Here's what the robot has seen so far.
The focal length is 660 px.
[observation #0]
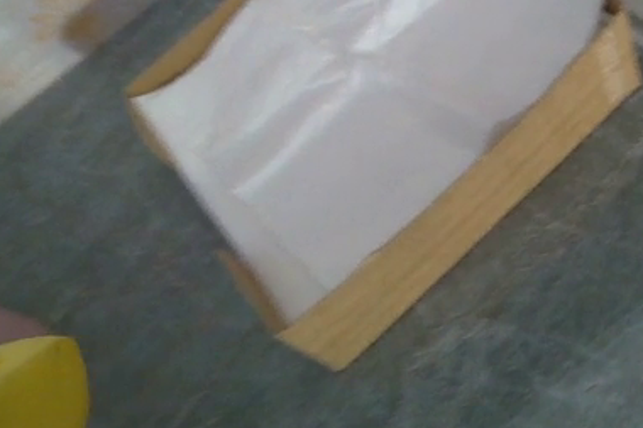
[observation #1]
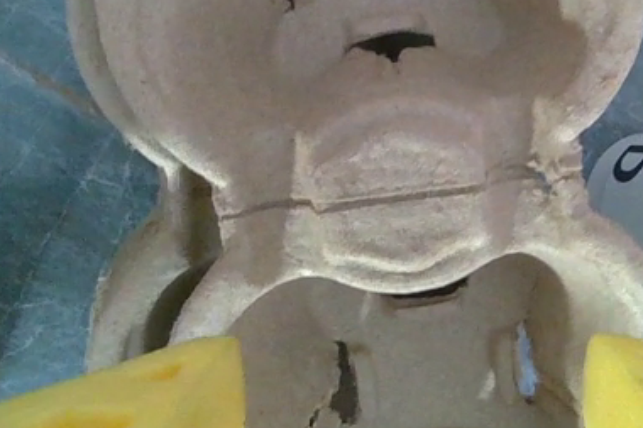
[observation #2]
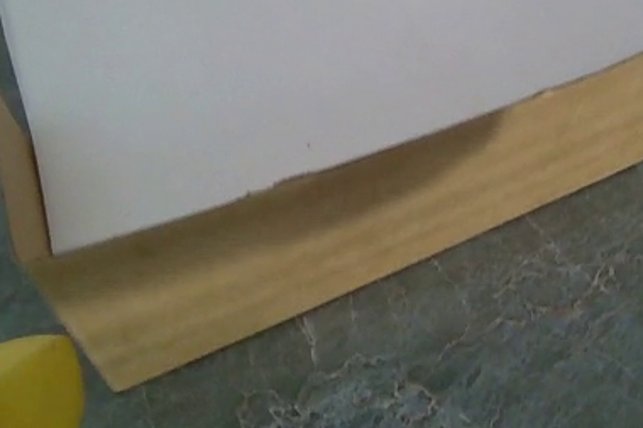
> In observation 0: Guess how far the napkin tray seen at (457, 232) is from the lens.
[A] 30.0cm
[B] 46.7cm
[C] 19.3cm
[A] 30.0cm
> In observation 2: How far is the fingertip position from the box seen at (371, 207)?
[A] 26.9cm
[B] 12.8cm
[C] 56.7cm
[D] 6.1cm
[D] 6.1cm
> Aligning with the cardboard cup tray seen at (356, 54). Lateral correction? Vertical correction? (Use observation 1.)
Left by 1.4cm; up by 1.6cm.
